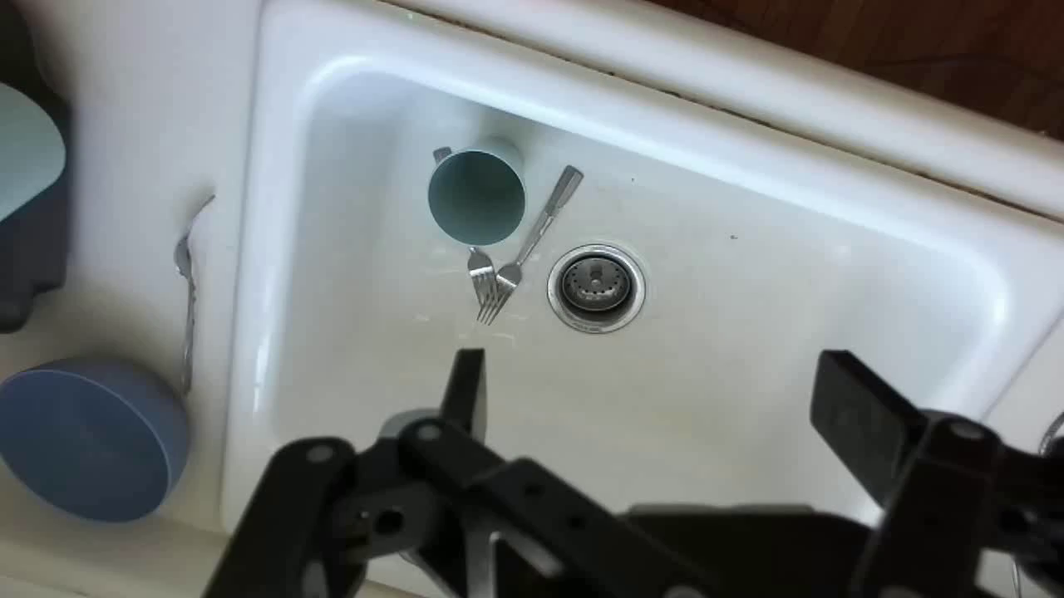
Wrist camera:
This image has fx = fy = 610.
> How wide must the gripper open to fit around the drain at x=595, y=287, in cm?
8.6 centimeters
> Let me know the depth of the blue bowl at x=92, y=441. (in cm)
61.7 centimeters
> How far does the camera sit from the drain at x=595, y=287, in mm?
551 millimeters
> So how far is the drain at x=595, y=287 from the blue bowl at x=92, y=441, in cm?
52.9 centimeters
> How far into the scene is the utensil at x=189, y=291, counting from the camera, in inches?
21.5 inches
